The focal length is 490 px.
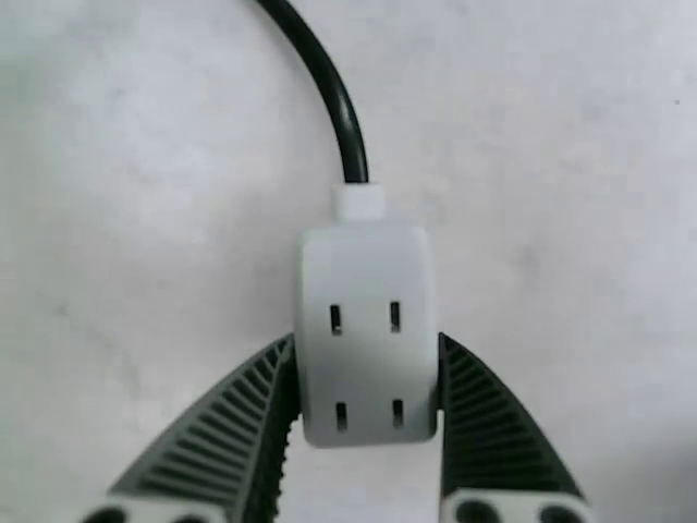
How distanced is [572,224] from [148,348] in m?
0.132

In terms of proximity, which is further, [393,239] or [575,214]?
[575,214]

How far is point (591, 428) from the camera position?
181mm

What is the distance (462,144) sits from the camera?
123 millimetres

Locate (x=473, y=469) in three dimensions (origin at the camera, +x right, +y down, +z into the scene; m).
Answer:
(0.023, 0.036, 0.085)

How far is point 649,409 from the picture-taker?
0.176 m

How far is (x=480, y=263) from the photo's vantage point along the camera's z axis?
0.464 feet

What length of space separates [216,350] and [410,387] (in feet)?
0.248

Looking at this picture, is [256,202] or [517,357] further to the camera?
[517,357]

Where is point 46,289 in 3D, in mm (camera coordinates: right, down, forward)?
(-86, 10, 147)

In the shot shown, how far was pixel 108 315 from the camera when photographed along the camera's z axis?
0.499 ft

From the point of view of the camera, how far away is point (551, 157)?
4.88 inches

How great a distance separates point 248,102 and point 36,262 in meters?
0.078

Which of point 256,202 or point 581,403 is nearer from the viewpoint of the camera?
point 256,202

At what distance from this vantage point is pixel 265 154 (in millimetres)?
124

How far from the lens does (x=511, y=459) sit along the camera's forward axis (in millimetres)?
86

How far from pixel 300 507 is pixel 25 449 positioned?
107 mm
